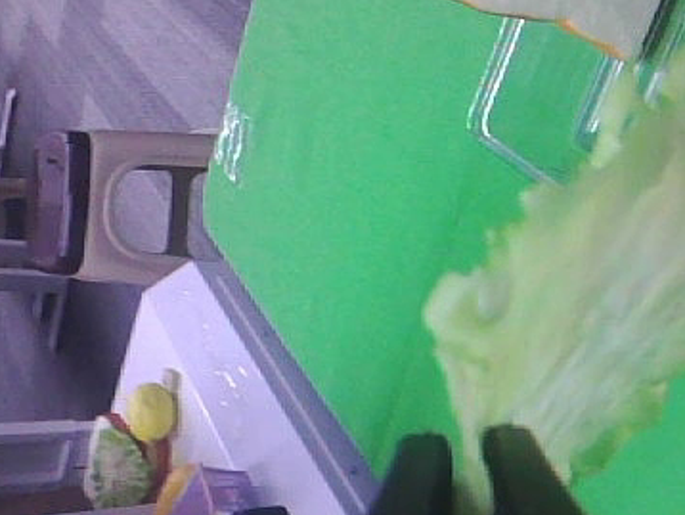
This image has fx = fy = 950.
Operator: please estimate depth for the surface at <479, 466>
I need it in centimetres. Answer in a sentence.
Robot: In this image, the depth of the surface at <479, 466> is roughly 10.5 centimetres.
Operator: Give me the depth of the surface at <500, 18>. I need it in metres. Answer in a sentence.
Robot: In camera coordinates, the surface at <500, 18> has a depth of 0.436 metres.
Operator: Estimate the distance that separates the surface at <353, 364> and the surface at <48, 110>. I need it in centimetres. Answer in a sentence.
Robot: Measured point to point, the surface at <353, 364> and the surface at <48, 110> are 338.0 centimetres apart.
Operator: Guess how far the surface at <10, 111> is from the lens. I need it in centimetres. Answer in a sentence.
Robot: The camera is separated from the surface at <10, 111> by 412.4 centimetres.
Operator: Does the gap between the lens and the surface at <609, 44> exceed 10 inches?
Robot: Yes
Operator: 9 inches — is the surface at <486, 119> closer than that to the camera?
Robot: No
